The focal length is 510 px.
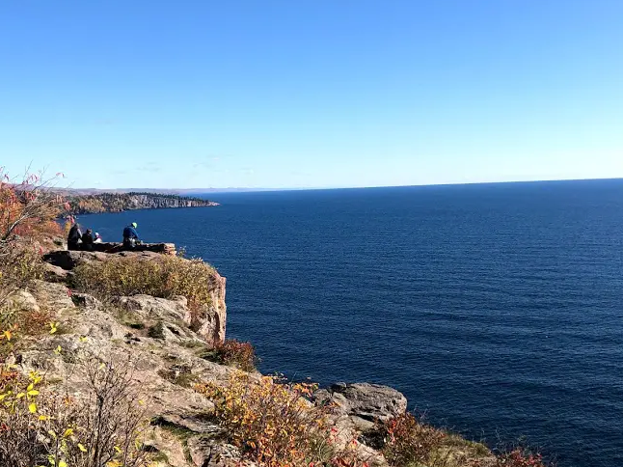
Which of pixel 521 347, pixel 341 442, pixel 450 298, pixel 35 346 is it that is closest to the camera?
pixel 35 346

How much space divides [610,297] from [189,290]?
5052cm

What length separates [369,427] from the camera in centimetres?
1942

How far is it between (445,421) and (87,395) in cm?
2616

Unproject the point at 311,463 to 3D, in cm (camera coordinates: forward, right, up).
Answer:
(943, 0, -435)

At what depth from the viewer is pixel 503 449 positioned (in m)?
25.0

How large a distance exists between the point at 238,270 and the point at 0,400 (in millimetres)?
73303

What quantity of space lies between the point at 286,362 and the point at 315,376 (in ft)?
12.9

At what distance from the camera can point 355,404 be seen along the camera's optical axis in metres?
22.5

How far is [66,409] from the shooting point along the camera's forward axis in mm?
7537

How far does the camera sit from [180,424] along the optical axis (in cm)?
1125

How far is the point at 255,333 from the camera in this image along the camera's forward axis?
4854cm

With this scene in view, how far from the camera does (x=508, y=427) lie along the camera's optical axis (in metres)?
30.7

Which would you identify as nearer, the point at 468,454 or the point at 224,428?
the point at 224,428

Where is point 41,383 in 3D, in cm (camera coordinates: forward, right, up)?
(896, -497, -277)

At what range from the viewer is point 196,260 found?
106ft

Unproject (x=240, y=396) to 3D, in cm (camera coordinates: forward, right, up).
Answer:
(1197, -171, -392)

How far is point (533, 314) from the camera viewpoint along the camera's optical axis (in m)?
52.4

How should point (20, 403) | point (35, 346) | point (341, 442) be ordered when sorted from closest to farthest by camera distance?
point (20, 403), point (35, 346), point (341, 442)

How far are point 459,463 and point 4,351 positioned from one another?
1476 centimetres

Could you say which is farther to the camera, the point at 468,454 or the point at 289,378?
the point at 289,378

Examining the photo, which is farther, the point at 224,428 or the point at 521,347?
the point at 521,347

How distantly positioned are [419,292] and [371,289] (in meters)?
6.02
